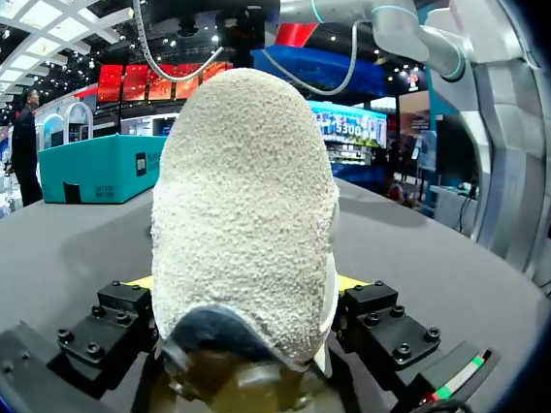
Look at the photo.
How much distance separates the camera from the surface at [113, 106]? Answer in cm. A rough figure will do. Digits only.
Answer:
352
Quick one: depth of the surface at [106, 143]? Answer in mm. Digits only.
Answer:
283
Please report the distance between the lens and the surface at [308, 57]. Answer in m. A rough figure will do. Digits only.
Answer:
2.56
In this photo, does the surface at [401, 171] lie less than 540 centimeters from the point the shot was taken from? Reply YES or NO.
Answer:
YES.
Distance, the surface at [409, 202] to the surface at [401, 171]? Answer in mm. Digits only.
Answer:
594
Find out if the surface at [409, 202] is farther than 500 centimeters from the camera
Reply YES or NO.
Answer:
NO.
